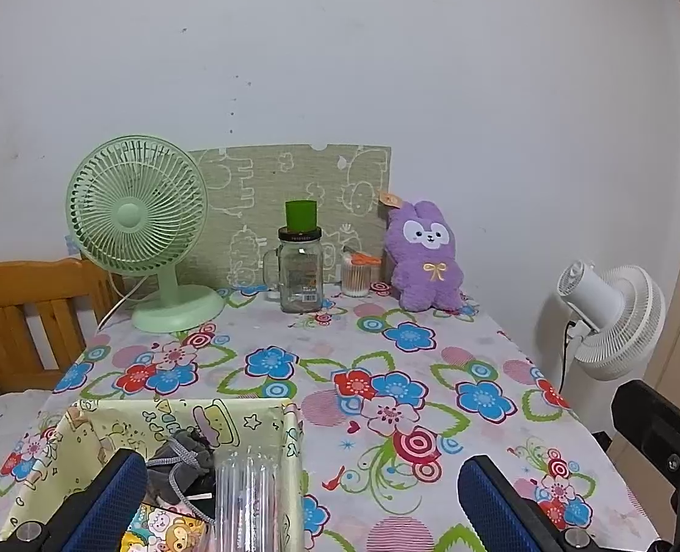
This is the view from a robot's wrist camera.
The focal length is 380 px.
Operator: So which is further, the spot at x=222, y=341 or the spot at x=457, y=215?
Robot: the spot at x=457, y=215
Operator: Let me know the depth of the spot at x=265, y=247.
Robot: 74.6 centimeters
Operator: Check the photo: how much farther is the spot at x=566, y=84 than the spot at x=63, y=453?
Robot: 48.9 centimeters
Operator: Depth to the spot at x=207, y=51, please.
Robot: 59.5 centimeters
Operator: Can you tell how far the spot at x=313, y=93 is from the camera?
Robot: 65.8 centimeters
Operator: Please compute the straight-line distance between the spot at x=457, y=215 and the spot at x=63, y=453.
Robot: 78.6 centimeters
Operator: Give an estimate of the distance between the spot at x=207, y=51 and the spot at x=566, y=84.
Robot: 78.6 centimeters
